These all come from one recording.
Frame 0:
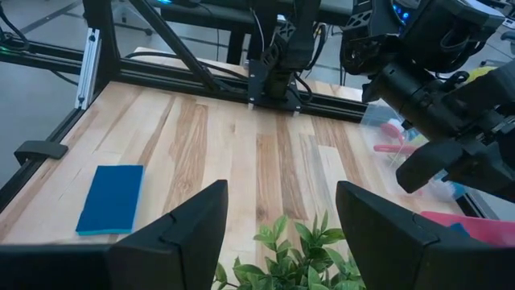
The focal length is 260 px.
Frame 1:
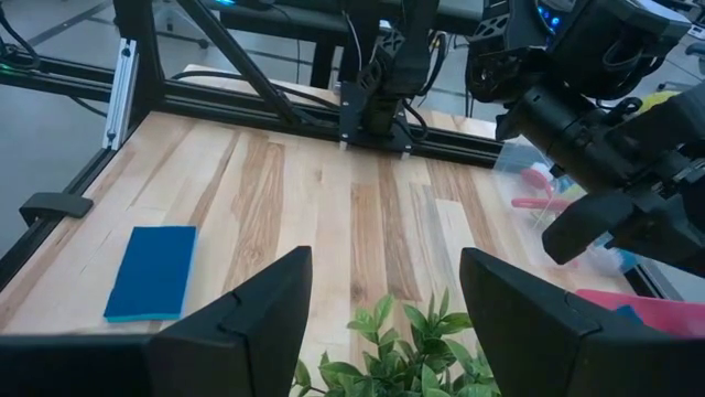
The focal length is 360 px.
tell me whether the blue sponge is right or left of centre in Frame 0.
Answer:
left
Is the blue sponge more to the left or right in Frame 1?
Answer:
left
